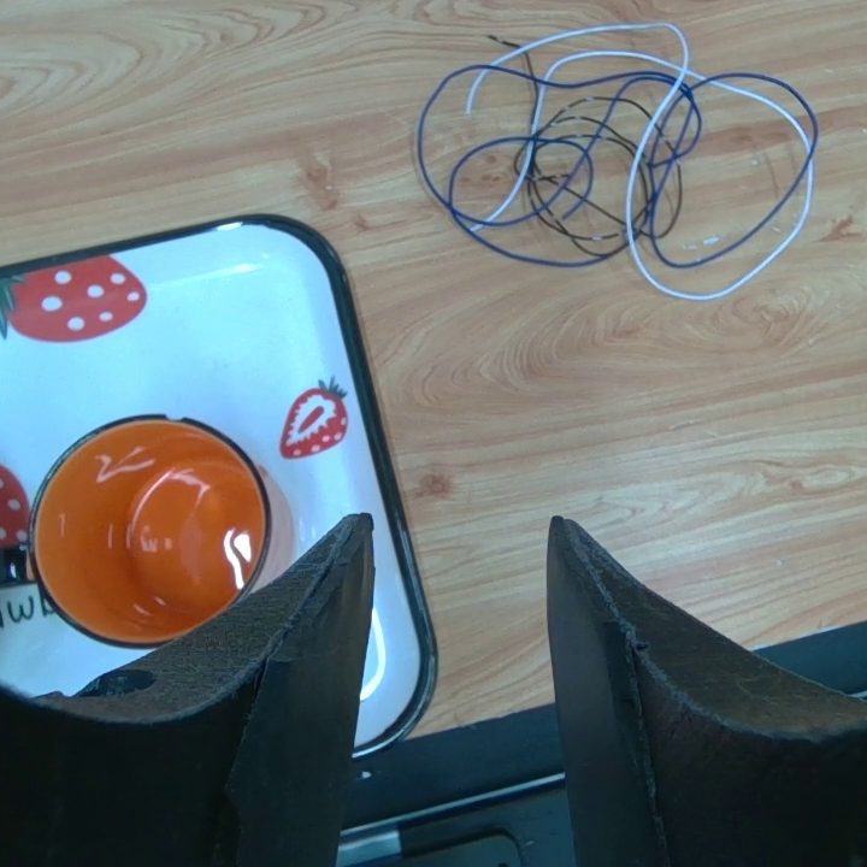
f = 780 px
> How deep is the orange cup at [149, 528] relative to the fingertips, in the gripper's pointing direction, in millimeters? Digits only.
121
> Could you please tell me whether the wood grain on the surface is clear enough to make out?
Yes, it is clearly visible
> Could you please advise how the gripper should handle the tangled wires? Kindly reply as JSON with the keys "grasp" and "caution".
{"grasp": "Close the fingers around the middle of the bundle, gathering several strands at once", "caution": "Lift slowly so that loose loops do not slip out or snag"}
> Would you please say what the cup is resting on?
The strawberry-patterned tray
